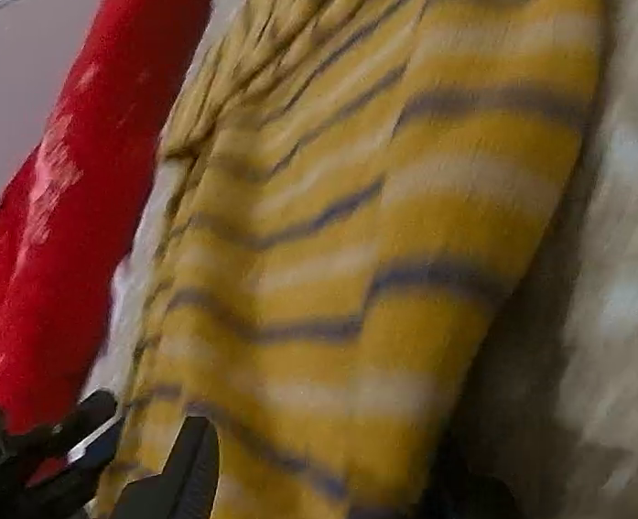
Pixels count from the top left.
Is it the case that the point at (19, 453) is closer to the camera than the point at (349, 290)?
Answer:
no
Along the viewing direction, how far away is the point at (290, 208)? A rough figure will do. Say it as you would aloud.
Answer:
nine inches
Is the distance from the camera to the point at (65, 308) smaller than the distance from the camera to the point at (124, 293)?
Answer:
no
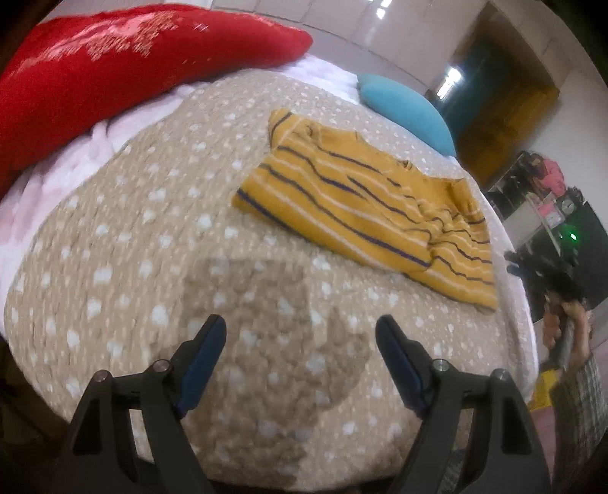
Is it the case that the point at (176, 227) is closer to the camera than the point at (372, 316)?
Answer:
yes
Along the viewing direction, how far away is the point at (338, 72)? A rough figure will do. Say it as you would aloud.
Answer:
thirty-four inches
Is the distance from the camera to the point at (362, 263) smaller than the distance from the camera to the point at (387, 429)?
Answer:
no
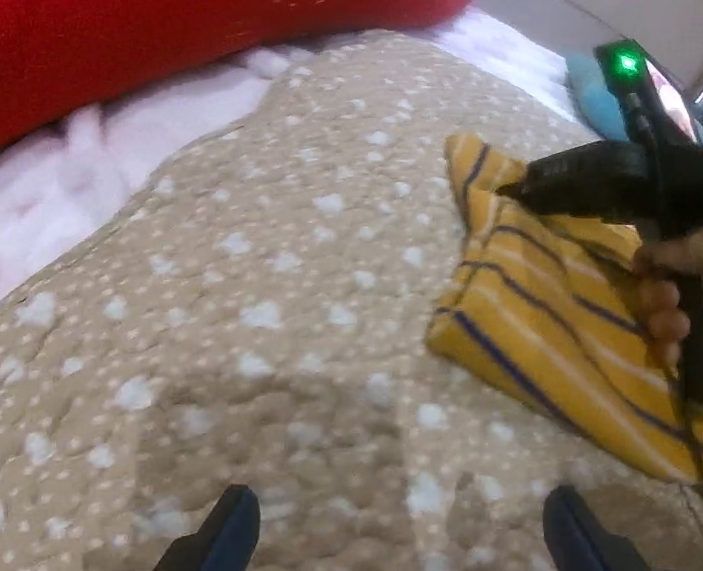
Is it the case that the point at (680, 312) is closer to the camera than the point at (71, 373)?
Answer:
no
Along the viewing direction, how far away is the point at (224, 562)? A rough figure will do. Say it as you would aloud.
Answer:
three inches
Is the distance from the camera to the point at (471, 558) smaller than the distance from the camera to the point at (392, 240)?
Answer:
yes
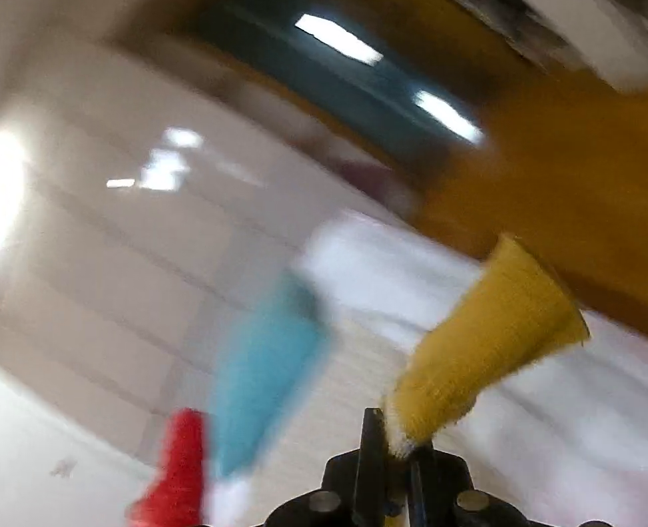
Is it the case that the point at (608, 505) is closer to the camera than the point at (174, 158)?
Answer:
yes
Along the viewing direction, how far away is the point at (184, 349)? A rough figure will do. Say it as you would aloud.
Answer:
eighty-three inches
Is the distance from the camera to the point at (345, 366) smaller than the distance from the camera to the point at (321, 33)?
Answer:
yes
